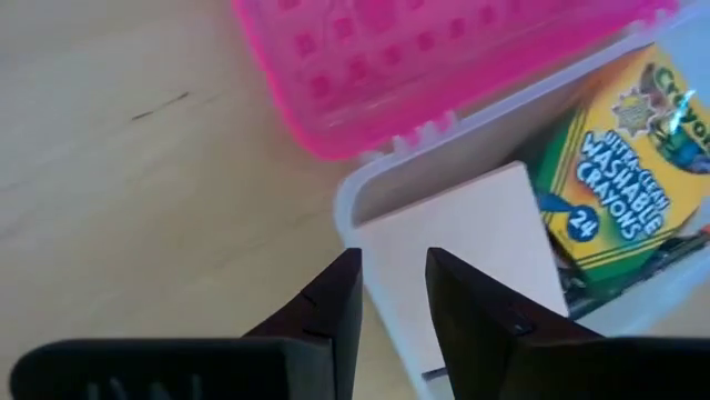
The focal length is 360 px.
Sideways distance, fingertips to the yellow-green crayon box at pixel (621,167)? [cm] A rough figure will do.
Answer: Right: 11cm.
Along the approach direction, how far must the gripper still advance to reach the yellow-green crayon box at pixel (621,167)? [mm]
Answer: 58mm.
